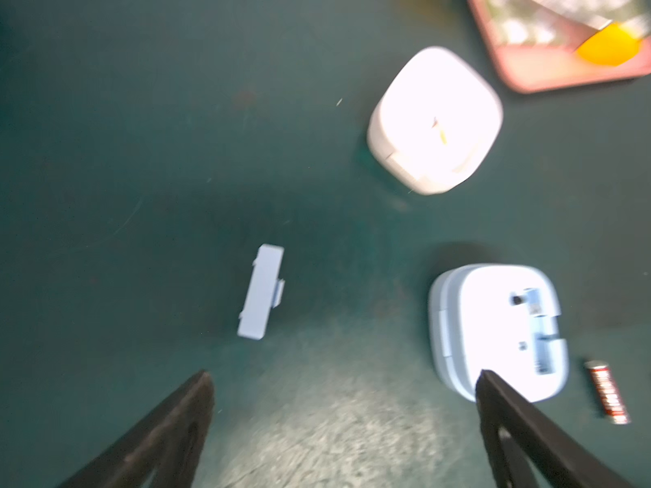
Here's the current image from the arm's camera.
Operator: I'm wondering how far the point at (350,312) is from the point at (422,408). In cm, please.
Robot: It comes to 8.4 centimetres.
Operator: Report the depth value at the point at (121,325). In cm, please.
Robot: That's 16.9 centimetres.
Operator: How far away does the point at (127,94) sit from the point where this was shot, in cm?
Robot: The camera is 19.5 centimetres from the point at (127,94).
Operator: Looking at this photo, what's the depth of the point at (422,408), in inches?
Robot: It's roughly 7.7 inches from the lens.
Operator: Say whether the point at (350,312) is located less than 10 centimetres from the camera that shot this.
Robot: no
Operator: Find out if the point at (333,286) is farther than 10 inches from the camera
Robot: no
